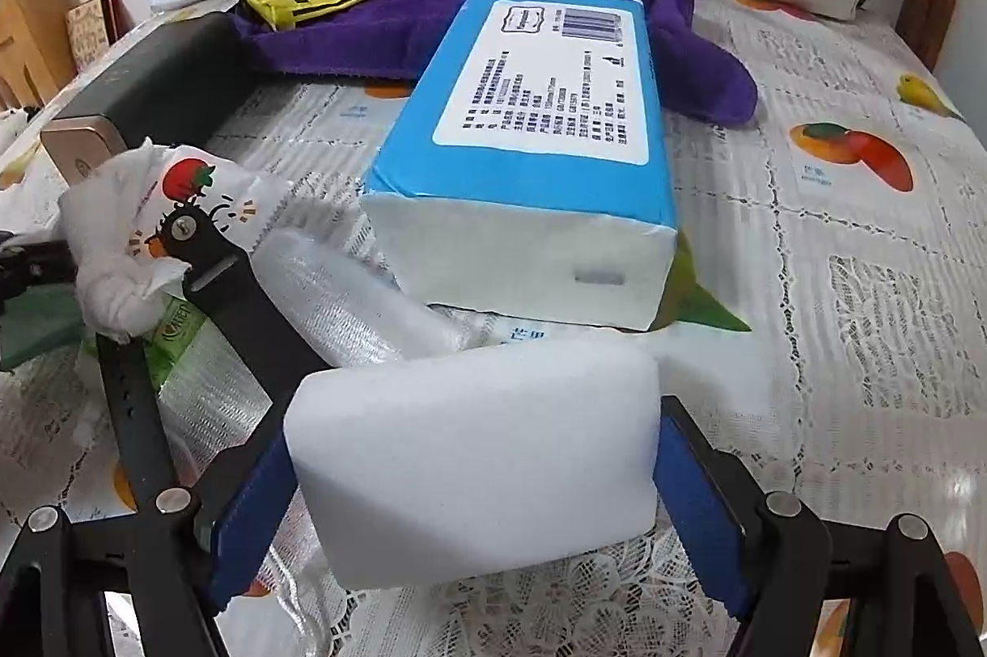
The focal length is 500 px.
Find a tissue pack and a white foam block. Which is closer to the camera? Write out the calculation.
Tissue pack: at (519, 180), depth ~ 13.3 cm
White foam block: at (493, 457), depth ~ 9.6 cm
Depths: 9.6 < 13.3
Closer to the camera: white foam block
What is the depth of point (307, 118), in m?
0.268
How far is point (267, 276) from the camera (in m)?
0.179
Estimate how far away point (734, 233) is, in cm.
19.0
